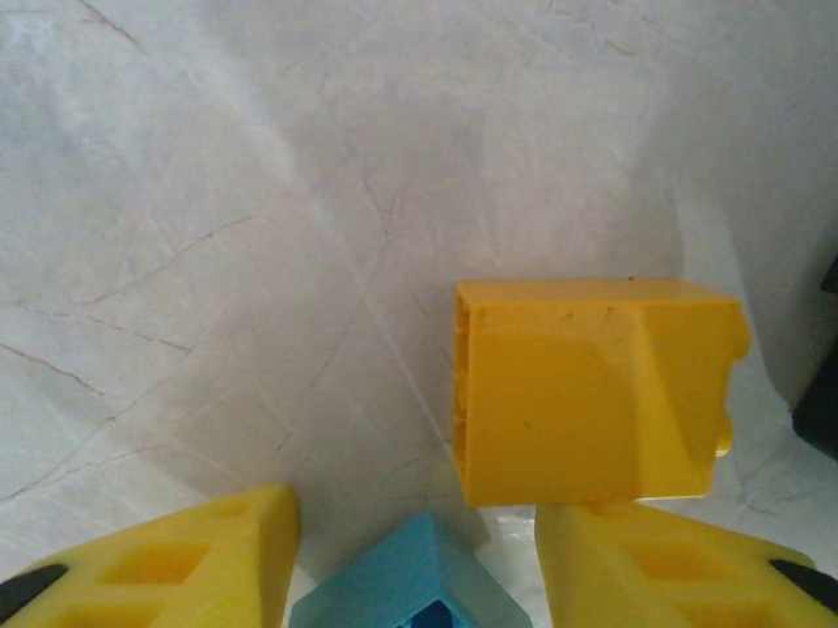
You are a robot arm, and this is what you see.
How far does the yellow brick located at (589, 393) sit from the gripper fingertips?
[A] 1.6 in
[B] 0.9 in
A

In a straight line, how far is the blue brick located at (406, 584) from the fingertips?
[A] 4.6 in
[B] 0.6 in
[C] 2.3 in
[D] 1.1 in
B

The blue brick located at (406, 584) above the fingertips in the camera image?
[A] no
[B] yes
A

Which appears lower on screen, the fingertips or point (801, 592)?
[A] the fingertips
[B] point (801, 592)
B

